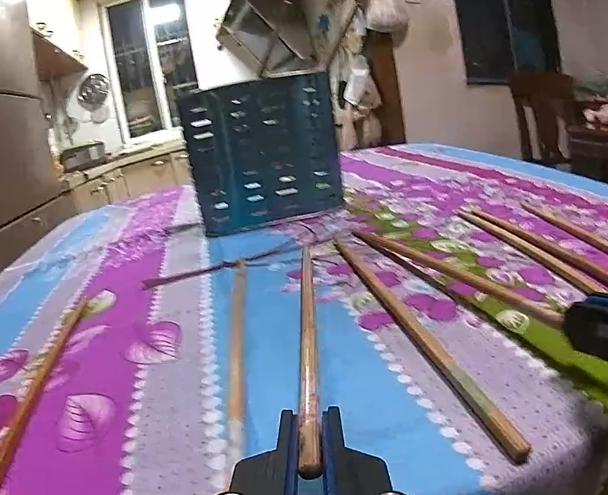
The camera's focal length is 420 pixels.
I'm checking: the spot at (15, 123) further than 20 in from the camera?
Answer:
yes
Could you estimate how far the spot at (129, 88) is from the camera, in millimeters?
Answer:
3294 mm
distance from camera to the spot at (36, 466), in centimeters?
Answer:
13.6 cm
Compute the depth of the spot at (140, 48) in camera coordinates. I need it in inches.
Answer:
127.5 in
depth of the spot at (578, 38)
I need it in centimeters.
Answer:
184.5 cm
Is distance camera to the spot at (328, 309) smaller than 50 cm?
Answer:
yes
